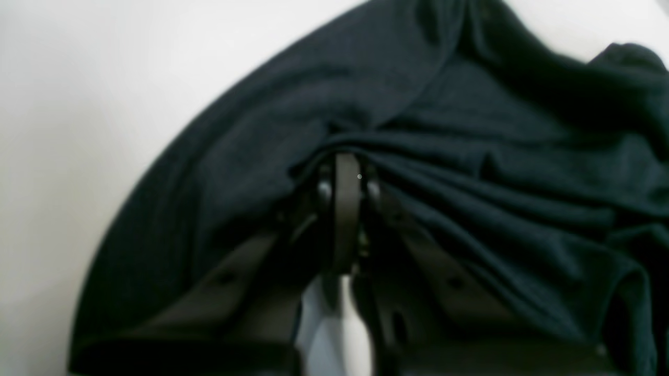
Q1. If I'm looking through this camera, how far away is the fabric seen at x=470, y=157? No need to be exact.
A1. 6 in

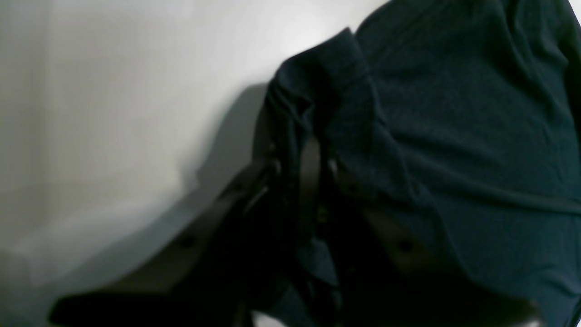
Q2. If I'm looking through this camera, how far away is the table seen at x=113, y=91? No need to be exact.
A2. 4 in

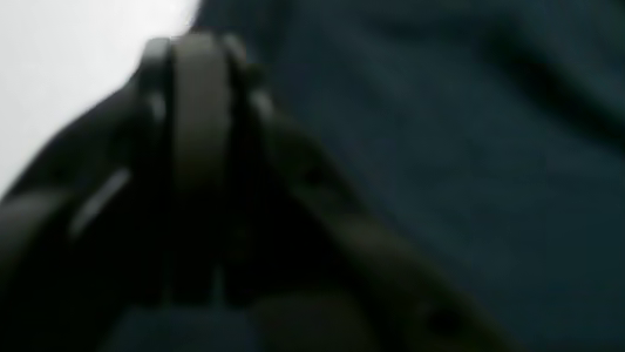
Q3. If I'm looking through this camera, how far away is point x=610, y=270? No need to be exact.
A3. 10 in

